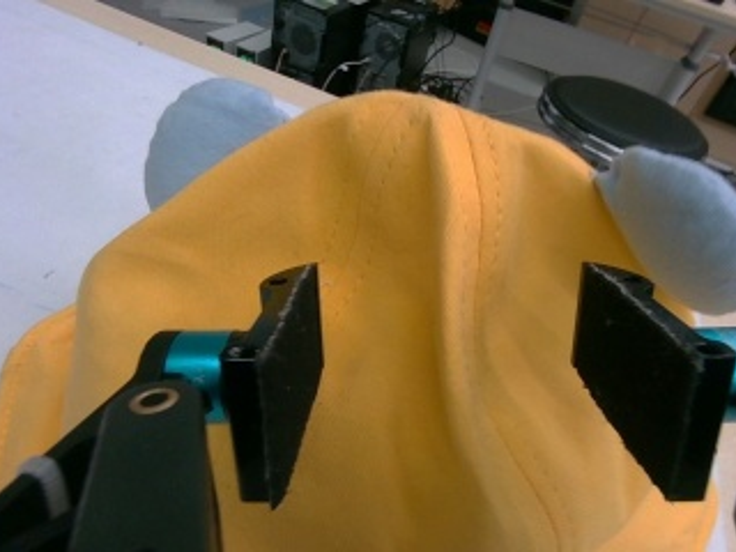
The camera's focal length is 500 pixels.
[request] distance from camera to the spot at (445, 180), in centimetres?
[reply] It's 10.6 centimetres away.
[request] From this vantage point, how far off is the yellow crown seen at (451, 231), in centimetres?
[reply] The yellow crown seen at (451, 231) sits about 10.6 centimetres away.
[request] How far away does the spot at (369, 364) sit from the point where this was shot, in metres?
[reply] The depth is 0.112 metres.
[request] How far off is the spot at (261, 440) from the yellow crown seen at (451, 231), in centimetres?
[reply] That's roughly 5.9 centimetres.
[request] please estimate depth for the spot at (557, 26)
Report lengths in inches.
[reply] Depth: 58.4 inches.
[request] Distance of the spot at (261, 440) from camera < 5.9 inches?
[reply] yes
